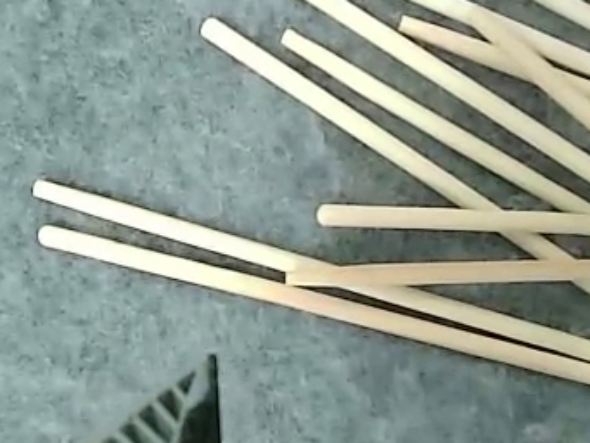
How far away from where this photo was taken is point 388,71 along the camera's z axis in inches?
7.61

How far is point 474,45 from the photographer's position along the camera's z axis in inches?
7.57

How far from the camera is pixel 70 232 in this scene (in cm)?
18.9

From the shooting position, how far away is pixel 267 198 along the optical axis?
192 mm

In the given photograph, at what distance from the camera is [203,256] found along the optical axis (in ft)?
0.630

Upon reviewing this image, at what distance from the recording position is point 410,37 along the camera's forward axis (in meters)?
0.194

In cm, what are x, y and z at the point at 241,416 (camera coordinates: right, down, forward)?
(-1.3, 4.9, 19.4)

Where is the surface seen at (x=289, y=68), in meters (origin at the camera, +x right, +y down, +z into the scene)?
(-0.001, -0.037, 0.192)

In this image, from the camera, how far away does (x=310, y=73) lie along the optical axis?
0.634ft

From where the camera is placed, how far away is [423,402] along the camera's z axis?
196 mm

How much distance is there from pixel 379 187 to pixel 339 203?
0.034 ft

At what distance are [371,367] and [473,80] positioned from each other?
0.075 m

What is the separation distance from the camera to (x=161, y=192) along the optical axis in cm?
19.1

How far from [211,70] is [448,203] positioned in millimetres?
66

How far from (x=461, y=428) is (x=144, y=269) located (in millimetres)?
89

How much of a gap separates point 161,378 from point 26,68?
0.080 meters

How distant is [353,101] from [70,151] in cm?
6.9

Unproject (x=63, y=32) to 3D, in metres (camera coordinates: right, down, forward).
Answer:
(-0.054, -0.044, 0.188)
